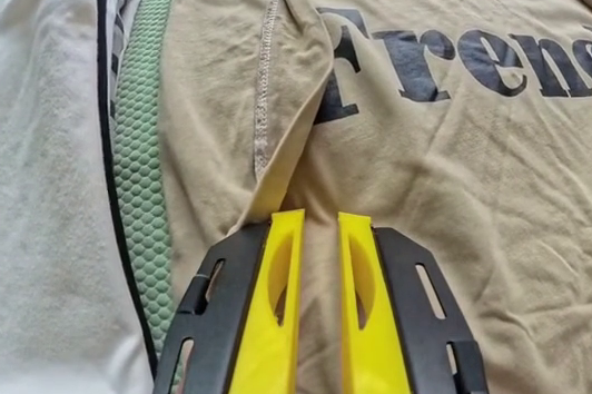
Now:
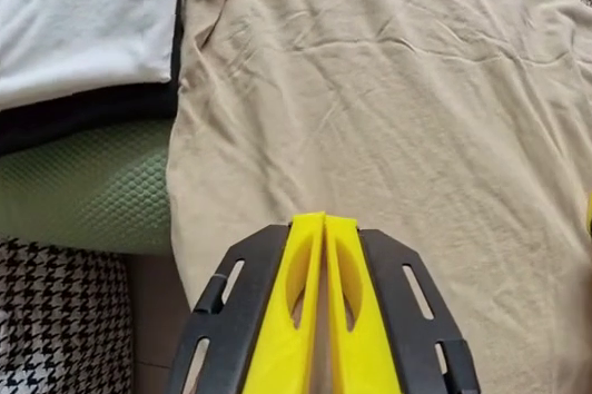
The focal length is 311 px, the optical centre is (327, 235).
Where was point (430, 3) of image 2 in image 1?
[526, 204]
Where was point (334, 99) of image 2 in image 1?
out of view
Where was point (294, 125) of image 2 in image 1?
out of view
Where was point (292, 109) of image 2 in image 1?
out of view
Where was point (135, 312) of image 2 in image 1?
out of view
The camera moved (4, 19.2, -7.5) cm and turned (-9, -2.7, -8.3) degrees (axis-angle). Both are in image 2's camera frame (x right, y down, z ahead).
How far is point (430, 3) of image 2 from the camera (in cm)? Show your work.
In image 1: (526, 204)
Lens distortion: too large to triangulate
Depth: about 23.8 cm
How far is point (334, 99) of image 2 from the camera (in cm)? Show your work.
In image 1: out of view, so can't triangulate
Depth: about 22.2 cm
